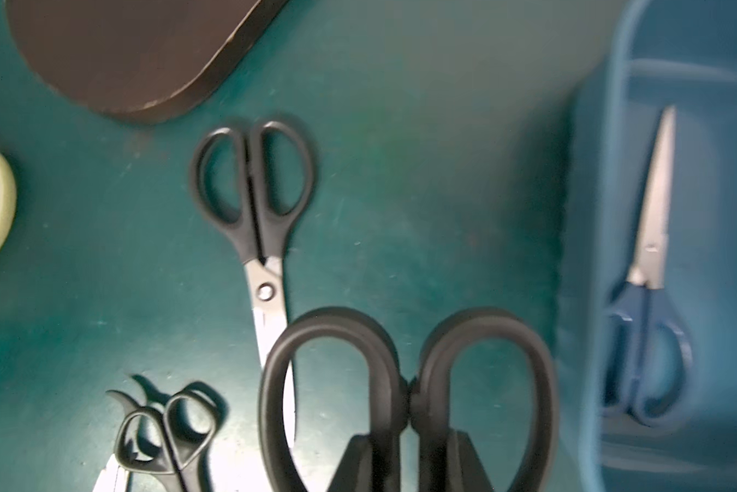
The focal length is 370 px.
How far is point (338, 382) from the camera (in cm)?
21.2
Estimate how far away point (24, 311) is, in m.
0.210
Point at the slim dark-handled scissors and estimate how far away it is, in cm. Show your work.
Pixel: (645, 310)
Edges: (646, 424), (661, 114)
Size in pixels = sqrt((661 - 646)^2 + (424 - 114)^2) = 310 px
Actual size: about 16.6 cm
Distance = focal length * actual size / size in pixels = 370 * 16.6 / 310 = 19.8 cm
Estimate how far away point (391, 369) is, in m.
0.091
